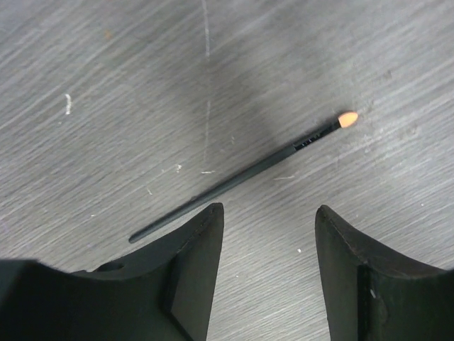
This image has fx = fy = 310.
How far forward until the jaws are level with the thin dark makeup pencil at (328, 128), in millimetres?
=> about 55 millimetres
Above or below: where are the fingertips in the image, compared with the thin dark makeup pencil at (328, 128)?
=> below
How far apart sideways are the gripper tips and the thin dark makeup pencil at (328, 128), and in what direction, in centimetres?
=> 3.6 centimetres to the right
